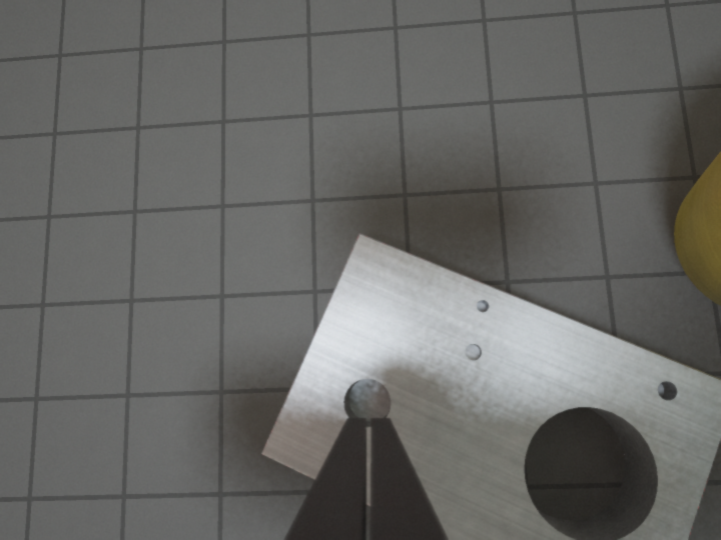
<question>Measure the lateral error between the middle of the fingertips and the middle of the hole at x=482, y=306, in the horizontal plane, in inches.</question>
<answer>1.9</answer>
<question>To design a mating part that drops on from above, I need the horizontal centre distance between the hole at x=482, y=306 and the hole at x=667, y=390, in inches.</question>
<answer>2.4</answer>
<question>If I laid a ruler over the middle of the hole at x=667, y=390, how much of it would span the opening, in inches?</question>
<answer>0.2</answer>
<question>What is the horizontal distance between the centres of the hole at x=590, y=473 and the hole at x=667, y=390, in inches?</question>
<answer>1.4</answer>
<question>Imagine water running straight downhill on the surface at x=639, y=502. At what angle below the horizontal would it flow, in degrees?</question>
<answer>90</answer>
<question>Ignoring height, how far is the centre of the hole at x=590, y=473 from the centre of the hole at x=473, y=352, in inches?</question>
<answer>1.9</answer>
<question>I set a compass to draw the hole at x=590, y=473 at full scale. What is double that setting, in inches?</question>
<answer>1.5</answer>
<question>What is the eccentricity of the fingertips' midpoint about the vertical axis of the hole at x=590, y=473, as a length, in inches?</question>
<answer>2.6</answer>
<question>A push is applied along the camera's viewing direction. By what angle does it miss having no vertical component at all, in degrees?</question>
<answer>79</answer>
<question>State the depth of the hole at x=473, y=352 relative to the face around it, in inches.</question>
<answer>0.2</answer>
